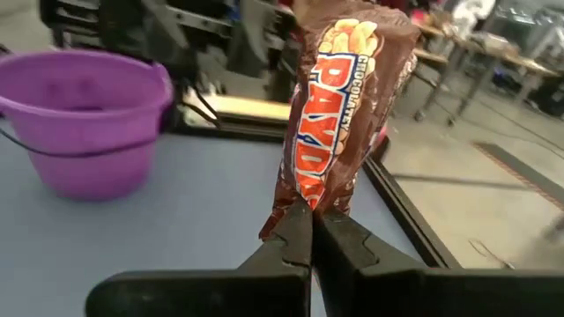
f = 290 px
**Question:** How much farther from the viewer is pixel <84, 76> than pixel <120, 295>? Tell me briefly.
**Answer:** It's 12.5 in deeper.

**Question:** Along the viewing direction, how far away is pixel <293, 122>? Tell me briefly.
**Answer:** 4.0 in.

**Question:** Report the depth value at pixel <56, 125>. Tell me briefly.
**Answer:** I'd say 9.6 in.

